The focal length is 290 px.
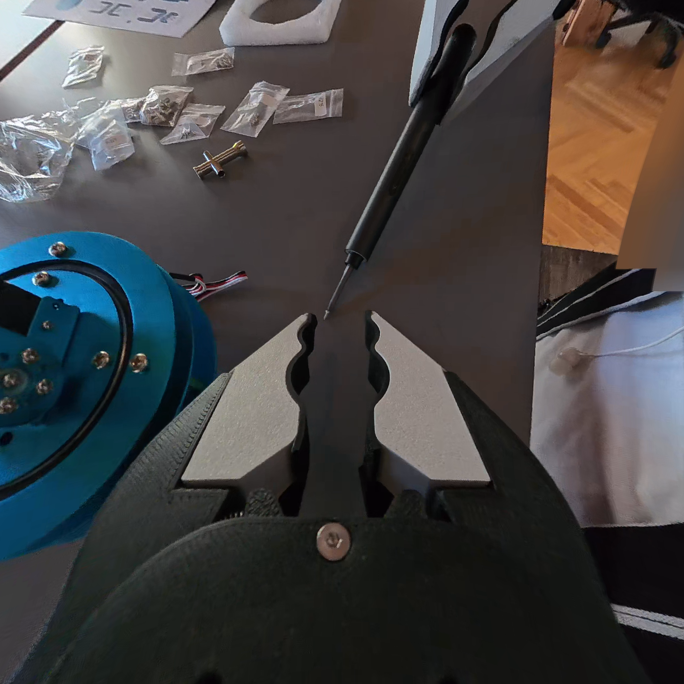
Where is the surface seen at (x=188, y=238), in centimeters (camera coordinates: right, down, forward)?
(-11.5, -7.7, 21.6)

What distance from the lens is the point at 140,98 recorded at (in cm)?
28.9

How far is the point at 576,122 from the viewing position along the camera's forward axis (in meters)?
1.637

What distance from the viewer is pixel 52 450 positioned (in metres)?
0.088

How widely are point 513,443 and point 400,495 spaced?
3.3 centimetres

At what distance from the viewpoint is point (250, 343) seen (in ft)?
0.588

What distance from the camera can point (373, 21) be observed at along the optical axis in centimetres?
30.1

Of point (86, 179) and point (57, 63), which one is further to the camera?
point (57, 63)

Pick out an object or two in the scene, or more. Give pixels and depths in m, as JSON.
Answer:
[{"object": "blue disc-shaped assembly", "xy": [92, 370], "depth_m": 0.097}, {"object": "printed sheet", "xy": [122, 13], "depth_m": 0.361}, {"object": "metal cross wrench", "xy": [220, 159], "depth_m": 0.235}, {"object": "wooden floor", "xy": [592, 155], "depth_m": 1.534}]

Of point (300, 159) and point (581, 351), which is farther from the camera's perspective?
point (300, 159)

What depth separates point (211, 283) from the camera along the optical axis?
188mm

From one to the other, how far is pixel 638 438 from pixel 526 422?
50mm

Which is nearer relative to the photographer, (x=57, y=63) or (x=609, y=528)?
(x=609, y=528)

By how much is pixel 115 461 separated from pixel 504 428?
0.111m

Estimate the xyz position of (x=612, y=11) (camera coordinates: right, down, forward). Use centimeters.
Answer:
(166.2, -202.9, 176.3)

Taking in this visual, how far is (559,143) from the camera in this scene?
159.1 cm

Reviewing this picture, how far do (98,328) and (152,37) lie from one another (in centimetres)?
44.2

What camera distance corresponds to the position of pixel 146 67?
1.026 feet
